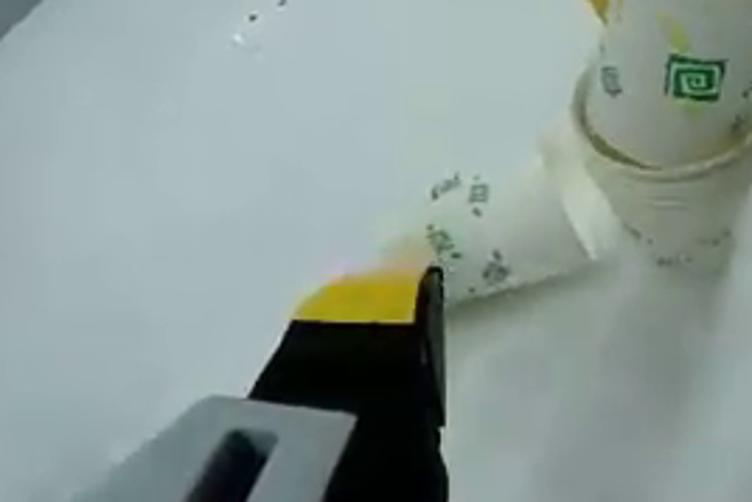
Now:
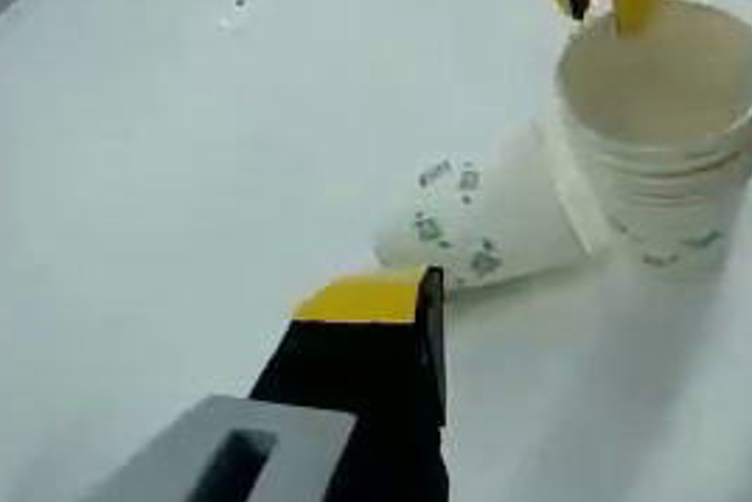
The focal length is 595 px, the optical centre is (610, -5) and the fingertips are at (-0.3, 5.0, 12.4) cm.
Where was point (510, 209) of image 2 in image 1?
[518, 220]
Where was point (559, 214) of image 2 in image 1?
[564, 223]
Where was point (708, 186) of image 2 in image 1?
[715, 188]
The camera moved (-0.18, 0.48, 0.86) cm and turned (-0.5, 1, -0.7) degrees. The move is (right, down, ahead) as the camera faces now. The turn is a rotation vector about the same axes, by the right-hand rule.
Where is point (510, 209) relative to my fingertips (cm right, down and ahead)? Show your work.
Match in image 1: (518, 220)
Lens distortion: small
Corrected for the turn = (518, 220) rotated by (0.5, -1, 0.7) degrees = (505, 214)
Disparity in x = 505 - 510 = -5 px, too small to triangulate
Depth by eye ≈ 22.5 cm
Right of the camera ≈ -4.0 cm
Down from the camera ≈ 8.5 cm
From the fingertips = (right, down, depth) - fingertips = (-4.0, 8.5, 22.5) - (-0.3, 5.0, 12.4) = (-3.7, 3.5, 10.1) cm
Would the fingertips close on that exact spot? no
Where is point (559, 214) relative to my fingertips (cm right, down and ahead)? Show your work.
Match in image 1: (564, 223)
Lens distortion: small
Corrected for the turn = (564, 223) rotated by (0.5, -1, 0.7) degrees = (551, 217)
Disparity in x = 551 - 559 = -8 px, too small to triangulate
Depth by eye ≈ 22.7 cm
Right of the camera ≈ -2.0 cm
Down from the camera ≈ 8.8 cm
From the fingertips = (right, down, depth) - fingertips = (-2.0, 8.8, 22.7) - (-0.3, 5.0, 12.4) = (-1.7, 3.8, 10.3) cm
Would the fingertips close on that exact spot? no
